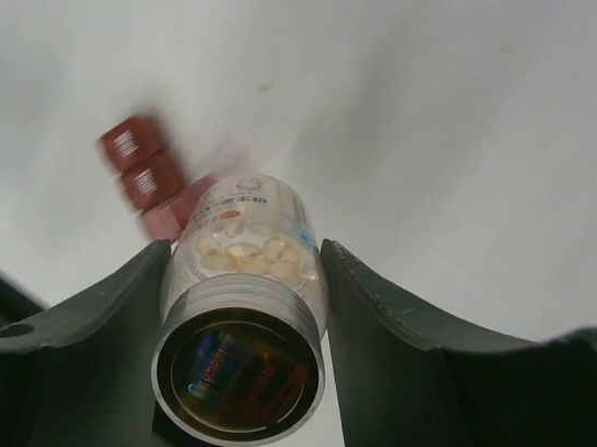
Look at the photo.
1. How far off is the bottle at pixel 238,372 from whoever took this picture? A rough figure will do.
10 cm
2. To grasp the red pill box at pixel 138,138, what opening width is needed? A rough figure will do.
3 cm
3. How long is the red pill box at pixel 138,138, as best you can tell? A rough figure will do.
4 cm
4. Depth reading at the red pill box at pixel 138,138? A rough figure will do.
28 cm
